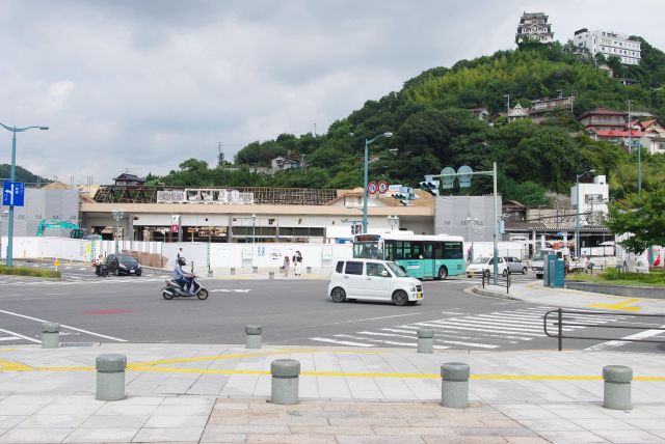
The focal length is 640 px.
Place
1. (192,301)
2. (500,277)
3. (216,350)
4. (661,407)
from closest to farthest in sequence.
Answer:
(661,407), (216,350), (192,301), (500,277)

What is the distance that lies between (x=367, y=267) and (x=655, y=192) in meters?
16.7

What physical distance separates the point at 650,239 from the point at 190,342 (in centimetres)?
2551

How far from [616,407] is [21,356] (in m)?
10.9

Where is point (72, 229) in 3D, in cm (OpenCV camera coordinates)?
(-2995, 90, 7362)

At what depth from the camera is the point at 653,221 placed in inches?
1239

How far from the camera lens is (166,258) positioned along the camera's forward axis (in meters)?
55.8

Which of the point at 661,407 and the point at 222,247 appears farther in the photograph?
the point at 222,247

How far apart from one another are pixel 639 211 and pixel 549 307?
9.64 m

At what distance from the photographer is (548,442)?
24.6 ft

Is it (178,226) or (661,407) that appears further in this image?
(178,226)

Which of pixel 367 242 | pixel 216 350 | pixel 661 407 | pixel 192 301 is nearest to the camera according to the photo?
pixel 661 407

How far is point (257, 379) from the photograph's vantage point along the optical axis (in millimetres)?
10789

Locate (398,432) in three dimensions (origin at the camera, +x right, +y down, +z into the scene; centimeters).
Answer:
(80, 257, 780)

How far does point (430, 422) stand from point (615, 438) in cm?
222

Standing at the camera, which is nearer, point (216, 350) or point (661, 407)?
point (661, 407)

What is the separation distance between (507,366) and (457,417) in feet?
13.9

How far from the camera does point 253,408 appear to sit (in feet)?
28.9

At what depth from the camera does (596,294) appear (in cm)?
3180

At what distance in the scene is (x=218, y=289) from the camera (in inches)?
1283

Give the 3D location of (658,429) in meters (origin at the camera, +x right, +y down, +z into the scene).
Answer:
(4.13, 2.64, 8.12)

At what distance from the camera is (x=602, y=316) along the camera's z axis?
22.1 metres

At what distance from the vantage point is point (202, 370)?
11.4m
